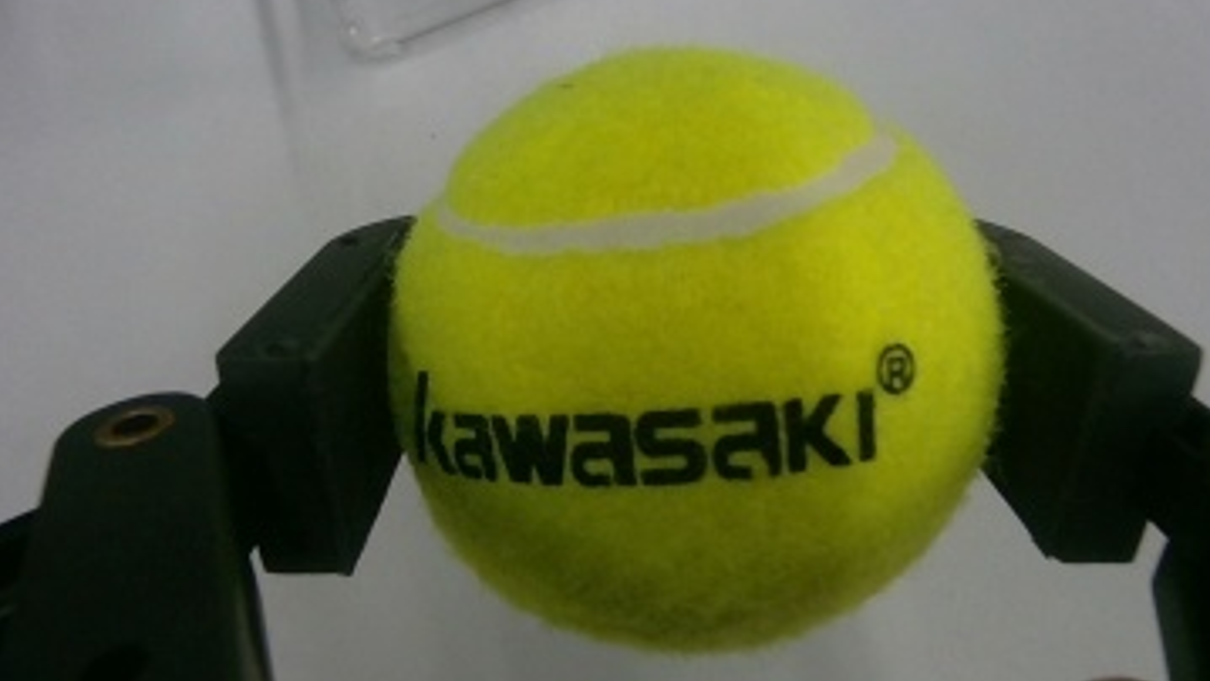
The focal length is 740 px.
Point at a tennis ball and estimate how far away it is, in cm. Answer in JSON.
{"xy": [689, 345], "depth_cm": 6.5}
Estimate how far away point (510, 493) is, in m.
0.07
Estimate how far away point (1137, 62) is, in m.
0.18
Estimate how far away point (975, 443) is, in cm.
7.3
